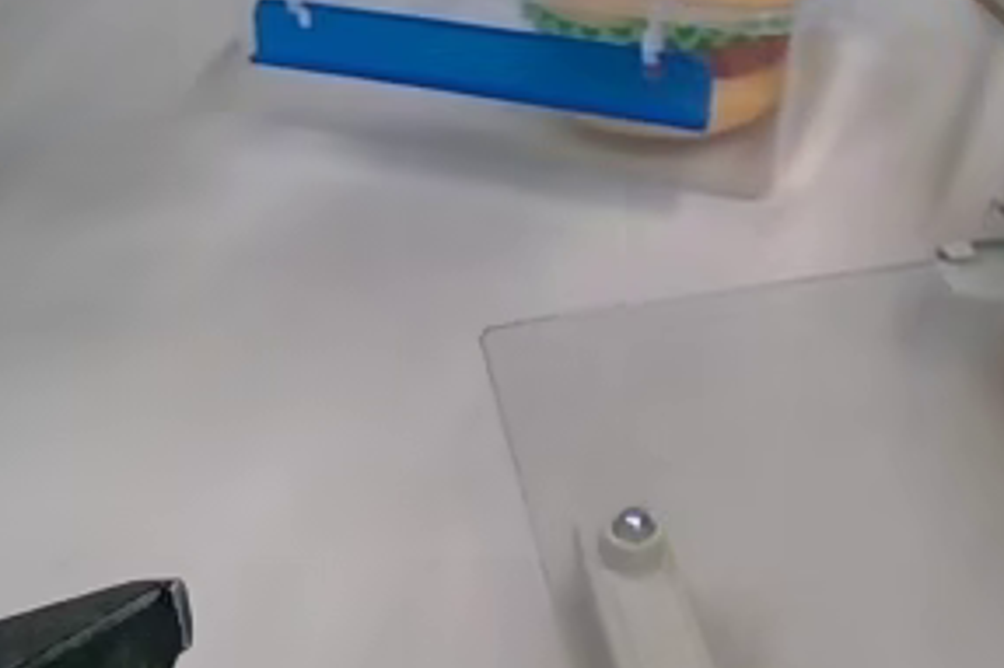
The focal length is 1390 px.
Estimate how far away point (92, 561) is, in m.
0.322
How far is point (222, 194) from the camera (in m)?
0.424
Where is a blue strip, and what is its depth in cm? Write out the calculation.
Pixel: (575, 75)
Endpoints: (252, 25), (712, 96)
Size in pixels = sqrt((712 - 252)^2 + (96 - 25)^2) = 465 px
Real size: about 13.7 cm
Distance = focal length * real size / size in pixels = 1390 * 13.7 / 465 = 41.0 cm
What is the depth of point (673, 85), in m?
0.386
